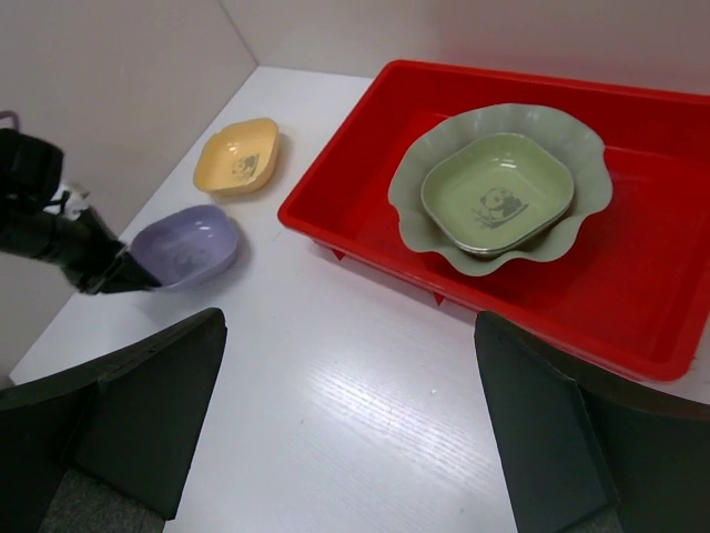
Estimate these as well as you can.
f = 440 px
After spinning the image a half circle, would the small green plate at x=497, y=194 lie left or right of centre?
left

Would the test x > width / 2 evaluate to true for the small green plate at x=497, y=194?
yes

